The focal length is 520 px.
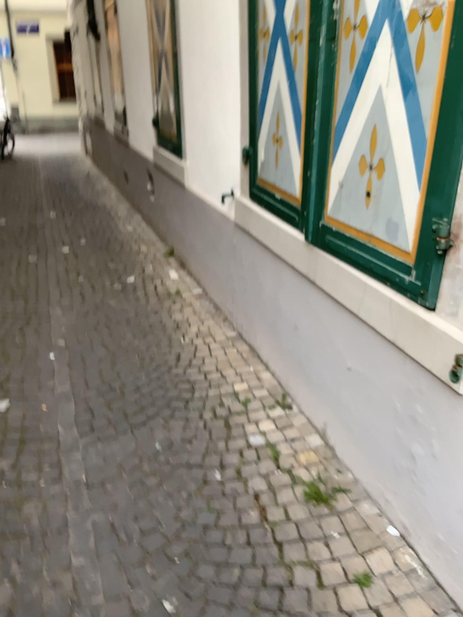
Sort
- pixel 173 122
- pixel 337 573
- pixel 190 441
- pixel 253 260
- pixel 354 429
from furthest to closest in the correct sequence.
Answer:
pixel 173 122 > pixel 253 260 > pixel 190 441 > pixel 354 429 > pixel 337 573

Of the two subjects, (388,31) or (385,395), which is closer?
(388,31)

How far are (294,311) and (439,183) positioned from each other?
3.64 ft

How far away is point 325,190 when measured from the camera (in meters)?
1.96

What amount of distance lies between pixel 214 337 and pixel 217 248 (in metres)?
0.63

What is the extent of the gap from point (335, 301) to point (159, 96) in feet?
10.3

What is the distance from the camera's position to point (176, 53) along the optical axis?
12.8ft

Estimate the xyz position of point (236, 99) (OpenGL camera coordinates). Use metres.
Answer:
(0.02, 1.10, -2.76)

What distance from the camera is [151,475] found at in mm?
2150

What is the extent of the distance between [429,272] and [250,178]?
1.43 meters

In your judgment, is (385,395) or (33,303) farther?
(33,303)

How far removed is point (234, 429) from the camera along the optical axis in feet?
7.82

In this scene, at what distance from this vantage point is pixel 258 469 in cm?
213

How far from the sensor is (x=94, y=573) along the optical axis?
5.66 ft

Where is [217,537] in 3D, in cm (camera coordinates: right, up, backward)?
(-5, -81, -183)

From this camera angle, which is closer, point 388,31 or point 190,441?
point 388,31

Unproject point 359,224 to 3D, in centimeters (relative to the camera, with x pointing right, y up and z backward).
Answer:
(43, 28, -178)

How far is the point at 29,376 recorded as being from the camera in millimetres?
2910

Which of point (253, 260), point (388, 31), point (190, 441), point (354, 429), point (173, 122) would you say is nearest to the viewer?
point (388, 31)

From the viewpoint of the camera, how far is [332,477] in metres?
2.06

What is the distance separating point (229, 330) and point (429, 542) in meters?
1.89

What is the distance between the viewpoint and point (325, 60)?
1.82 meters

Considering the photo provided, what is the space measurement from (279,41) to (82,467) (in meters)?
1.97
